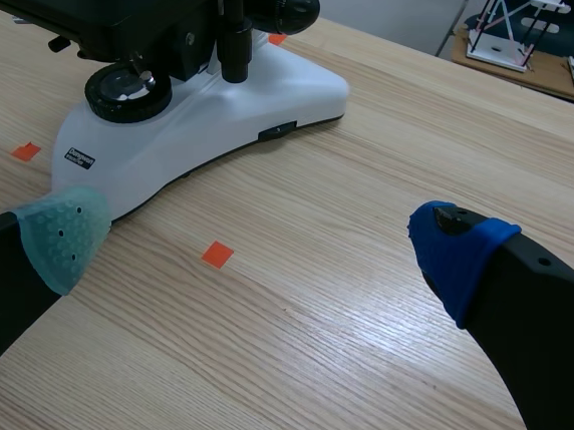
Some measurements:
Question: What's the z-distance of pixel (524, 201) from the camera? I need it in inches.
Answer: 15 in.

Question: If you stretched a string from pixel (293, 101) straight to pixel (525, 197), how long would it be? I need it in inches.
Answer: 10 in.

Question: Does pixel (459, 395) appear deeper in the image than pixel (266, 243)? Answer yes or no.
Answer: No.

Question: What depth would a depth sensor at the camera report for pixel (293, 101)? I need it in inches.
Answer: 15 in.

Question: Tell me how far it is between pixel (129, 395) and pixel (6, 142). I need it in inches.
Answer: 11 in.

